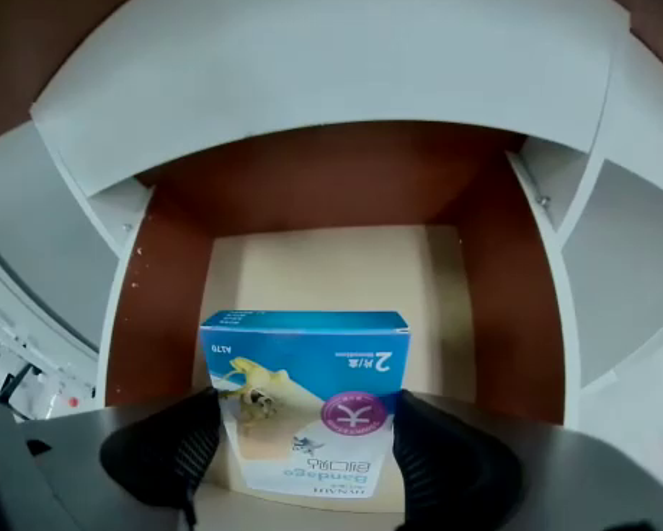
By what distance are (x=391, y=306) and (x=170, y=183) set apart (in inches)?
8.91

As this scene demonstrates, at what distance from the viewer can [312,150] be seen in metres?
0.14

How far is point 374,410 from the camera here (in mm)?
80

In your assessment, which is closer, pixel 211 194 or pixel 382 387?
pixel 382 387

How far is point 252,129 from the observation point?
71mm

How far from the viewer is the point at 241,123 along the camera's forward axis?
0.222 ft

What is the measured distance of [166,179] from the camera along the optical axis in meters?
0.14

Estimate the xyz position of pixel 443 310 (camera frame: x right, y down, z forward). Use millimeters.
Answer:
(109, 43, 201)

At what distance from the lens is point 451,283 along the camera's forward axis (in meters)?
0.21

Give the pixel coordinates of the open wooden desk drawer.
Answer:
(320, 267)

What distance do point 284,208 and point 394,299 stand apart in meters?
0.14

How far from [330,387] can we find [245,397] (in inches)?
1.46

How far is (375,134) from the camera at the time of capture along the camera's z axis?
0.13 m

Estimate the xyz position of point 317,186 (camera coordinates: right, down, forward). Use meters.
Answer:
(-0.010, -0.065, 0.175)

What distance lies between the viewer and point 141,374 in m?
0.13

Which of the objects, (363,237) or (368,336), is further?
(363,237)

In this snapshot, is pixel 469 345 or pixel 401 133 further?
pixel 469 345

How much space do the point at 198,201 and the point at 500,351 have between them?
282 mm
